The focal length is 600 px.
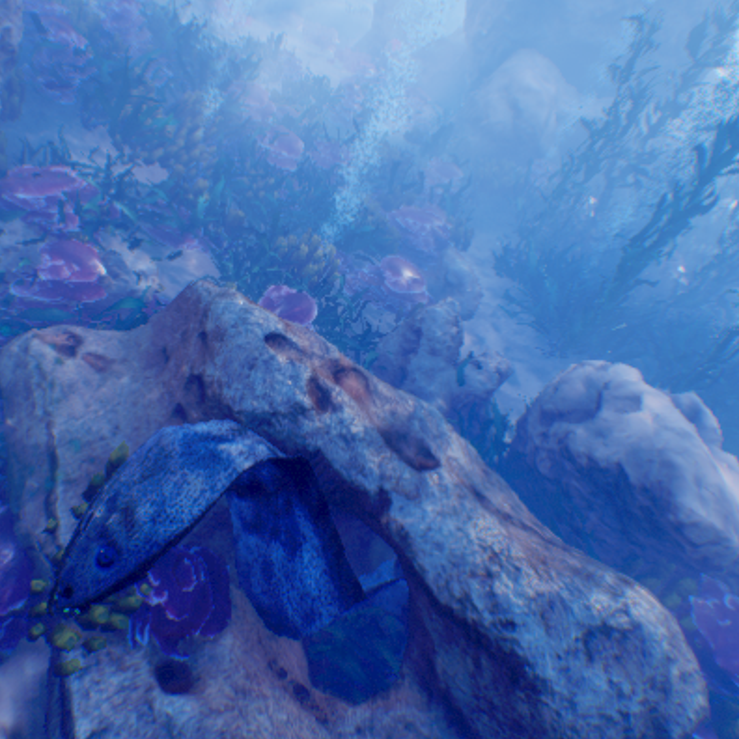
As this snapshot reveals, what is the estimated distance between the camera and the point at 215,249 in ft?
28.6

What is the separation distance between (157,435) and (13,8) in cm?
717

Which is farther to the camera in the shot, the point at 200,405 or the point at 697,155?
the point at 697,155

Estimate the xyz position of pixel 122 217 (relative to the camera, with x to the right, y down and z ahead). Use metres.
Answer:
(-3.62, -2.23, 8.24)

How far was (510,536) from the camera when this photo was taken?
537cm

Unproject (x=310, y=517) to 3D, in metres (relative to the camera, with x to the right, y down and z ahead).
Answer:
(-0.47, 1.10, 4.58)

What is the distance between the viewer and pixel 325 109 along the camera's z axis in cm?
1656

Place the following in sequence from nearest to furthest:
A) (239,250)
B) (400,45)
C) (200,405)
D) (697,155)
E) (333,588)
(333,588)
(200,405)
(239,250)
(697,155)
(400,45)

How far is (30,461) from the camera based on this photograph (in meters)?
5.43

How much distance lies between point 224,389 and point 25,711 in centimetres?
287

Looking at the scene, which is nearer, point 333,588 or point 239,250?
point 333,588

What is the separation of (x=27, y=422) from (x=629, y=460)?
257 inches

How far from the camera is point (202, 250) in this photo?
30.4ft

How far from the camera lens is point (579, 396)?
8.29 meters

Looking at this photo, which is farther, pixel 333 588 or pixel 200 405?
pixel 200 405

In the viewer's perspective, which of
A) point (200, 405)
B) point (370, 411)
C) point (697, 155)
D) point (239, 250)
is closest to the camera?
point (200, 405)

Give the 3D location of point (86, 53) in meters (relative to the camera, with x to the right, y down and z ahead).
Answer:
(-4.54, -5.08, 8.81)

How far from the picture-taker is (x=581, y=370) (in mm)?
8603

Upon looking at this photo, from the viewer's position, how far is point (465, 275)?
1184 cm

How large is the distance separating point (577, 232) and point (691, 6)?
24.5ft

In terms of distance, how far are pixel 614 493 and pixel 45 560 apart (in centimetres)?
613

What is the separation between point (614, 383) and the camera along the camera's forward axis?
8102mm

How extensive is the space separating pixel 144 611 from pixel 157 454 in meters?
2.01
